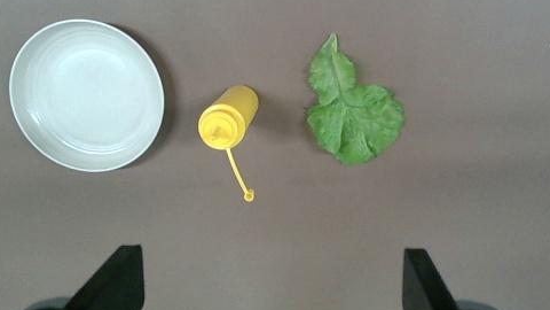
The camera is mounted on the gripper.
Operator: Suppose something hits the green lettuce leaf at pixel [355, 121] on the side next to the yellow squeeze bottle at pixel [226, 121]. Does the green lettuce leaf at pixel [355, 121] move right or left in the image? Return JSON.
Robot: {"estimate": "right"}
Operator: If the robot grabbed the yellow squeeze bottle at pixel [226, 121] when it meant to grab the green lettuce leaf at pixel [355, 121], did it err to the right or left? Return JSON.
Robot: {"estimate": "left"}
